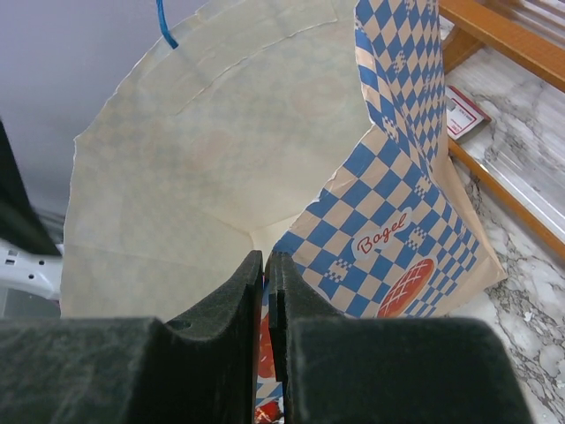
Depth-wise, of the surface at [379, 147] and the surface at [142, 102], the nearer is the surface at [379, 147].
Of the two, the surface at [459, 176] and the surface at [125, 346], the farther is the surface at [459, 176].
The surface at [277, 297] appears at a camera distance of 9.4 cm.
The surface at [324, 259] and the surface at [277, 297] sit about 6.4 cm from each other.
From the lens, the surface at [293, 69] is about 27.5 cm away.
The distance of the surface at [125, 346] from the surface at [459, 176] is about 41.8 cm.
